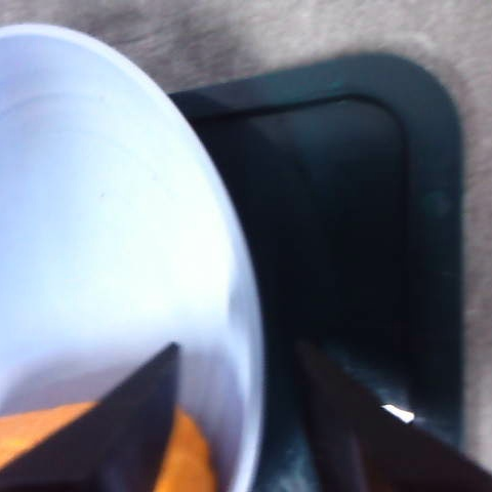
Query: Relative to my fingertips, how far to the side is the black tray at x=336, y=154?
Result: Right: 0.028 m
Query: If the gripper moves 0.012 m in the direction it points, is it still short of the black tray at x=336, y=154, or not?
Result: Yes
Query: How big a vertical shift, in the gripper's own frame, aims the gripper at the black tray at x=336, y=154?
Result: Up: 0.048 m
